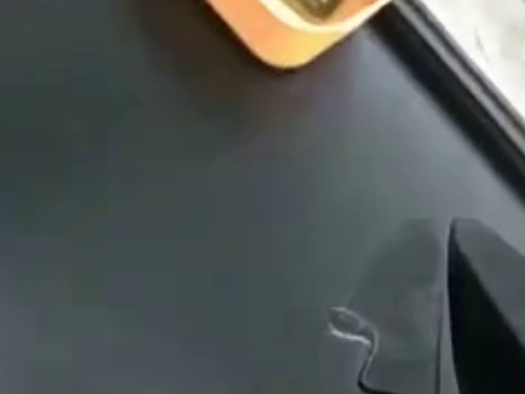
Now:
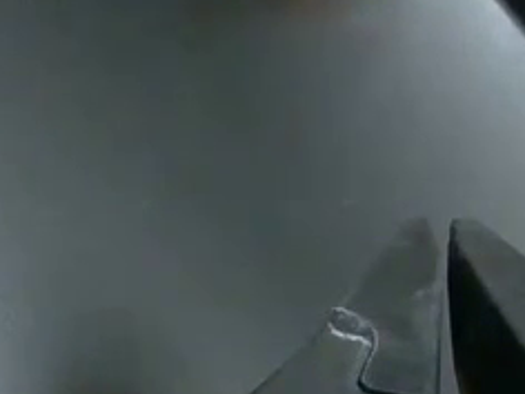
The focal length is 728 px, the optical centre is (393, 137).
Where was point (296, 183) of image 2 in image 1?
[250, 295]
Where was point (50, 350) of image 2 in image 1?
out of view
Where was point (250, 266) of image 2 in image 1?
[207, 378]
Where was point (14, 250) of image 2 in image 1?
out of view
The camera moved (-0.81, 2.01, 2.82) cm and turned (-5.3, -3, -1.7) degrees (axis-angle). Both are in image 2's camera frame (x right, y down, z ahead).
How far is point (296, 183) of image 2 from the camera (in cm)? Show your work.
Match in image 1: (250, 295)
Lens distortion: small
With the camera's turn undone = (250, 295) rotated by (5.3, 3, 1.7) degrees = (288, 221)
Parallax in y = 221 − 183 = 38 px
Pixels from centre = 221 − 137 = 84 px
Depth = (focal length × move down − pixels from centre × move ahead) ÷ parallax = (728 × 2.01 − 84 × 2.82) ÷ 38 = (1463.28 − 236.88) ÷ 38 = 1226.4 ÷ 38 = 32.3 cm
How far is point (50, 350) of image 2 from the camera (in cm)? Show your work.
Match in image 1: out of view, so can't triangulate
Depth by eye ≈ 26.8 cm
